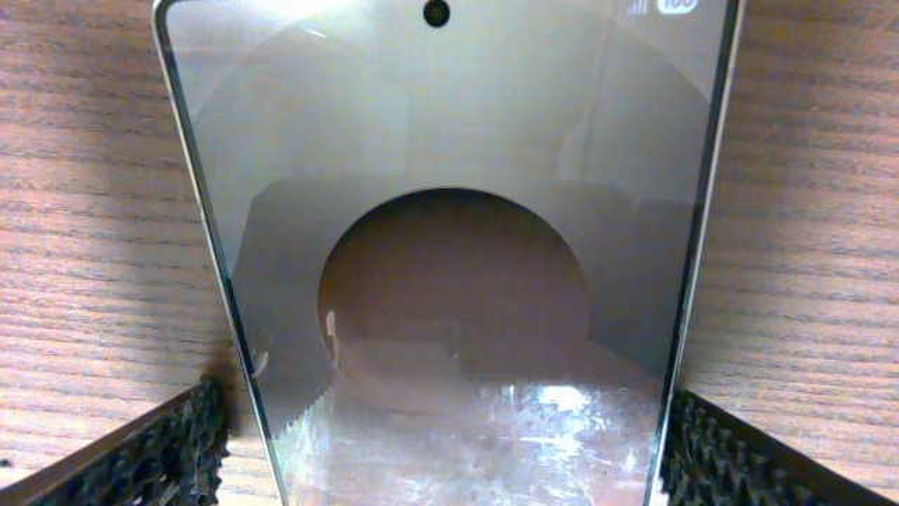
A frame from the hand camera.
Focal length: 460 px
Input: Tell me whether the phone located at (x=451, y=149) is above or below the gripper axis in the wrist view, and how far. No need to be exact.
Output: up: 6 cm
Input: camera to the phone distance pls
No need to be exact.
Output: 7 cm
